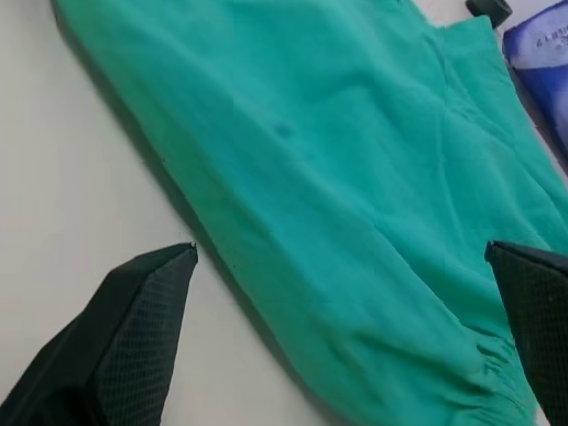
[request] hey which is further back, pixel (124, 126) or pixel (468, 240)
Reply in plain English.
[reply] Pixel (468, 240) is more distant.
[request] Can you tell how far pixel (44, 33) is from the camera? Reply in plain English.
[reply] 16 cm from the camera.
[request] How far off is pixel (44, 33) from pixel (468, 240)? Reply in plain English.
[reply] Roughly 21 cm in a straight line.
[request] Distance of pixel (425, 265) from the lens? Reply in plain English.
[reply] Roughly 19 cm from the viewpoint.
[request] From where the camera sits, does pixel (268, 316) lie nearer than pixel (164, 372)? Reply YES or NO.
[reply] NO
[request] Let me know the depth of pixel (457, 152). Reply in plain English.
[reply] I'd estimate 24 cm.
